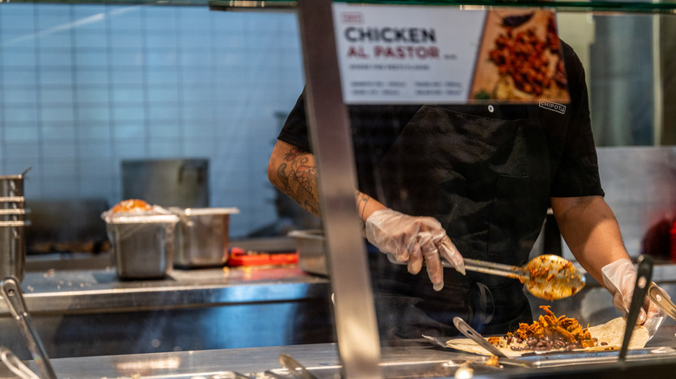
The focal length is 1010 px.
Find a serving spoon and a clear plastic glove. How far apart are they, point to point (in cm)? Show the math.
Serving spoon: pixel (533, 275), depth ≈ 151.8 cm
Clear plastic glove: pixel (413, 242), depth ≈ 139.1 cm
Gap in the image plane ≈ 19.7 cm
Depth gap = 151.8 - 139.1 = 12.7 cm
Total distance = √(gap in the image plane² + depth gap²) = √(19.7² + 12.7²) = 23.4 cm
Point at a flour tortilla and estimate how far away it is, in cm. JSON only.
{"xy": [595, 331], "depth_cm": 155.8}
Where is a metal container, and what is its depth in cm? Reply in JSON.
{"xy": [142, 245], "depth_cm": 245.3}
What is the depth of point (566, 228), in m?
1.734
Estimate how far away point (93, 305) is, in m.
2.237
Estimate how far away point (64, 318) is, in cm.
222.6
